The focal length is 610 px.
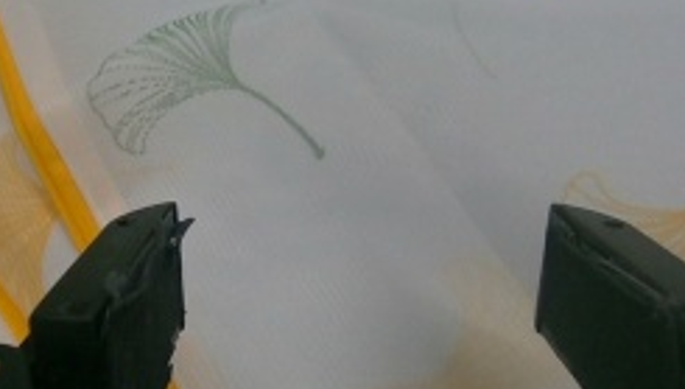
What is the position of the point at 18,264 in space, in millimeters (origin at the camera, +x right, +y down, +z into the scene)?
(-80, 17, 145)

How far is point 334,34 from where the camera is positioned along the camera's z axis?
0.581 ft

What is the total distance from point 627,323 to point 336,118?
0.331ft

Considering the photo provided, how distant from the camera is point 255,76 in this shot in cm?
17.0

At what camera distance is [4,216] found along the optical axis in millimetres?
151

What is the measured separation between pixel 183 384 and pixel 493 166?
0.092 metres

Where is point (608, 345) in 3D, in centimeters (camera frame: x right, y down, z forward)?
(3.4, 2.0, 8.0)

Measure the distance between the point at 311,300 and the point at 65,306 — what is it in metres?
0.079

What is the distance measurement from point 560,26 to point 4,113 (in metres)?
0.159

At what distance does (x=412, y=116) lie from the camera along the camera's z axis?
0.538 feet

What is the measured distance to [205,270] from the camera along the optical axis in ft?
0.475

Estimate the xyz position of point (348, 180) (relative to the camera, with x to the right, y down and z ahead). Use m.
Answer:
(0.001, -0.003, 0.155)

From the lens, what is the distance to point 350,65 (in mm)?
172

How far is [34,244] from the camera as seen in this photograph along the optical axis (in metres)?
0.148

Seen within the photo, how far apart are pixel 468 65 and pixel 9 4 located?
14.2 cm

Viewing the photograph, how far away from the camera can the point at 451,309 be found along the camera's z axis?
0.455ft

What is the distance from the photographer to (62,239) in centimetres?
14.9

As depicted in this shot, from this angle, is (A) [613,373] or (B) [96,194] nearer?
(A) [613,373]

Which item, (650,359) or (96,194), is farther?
(96,194)

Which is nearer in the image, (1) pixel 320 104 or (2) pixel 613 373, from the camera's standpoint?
(2) pixel 613 373
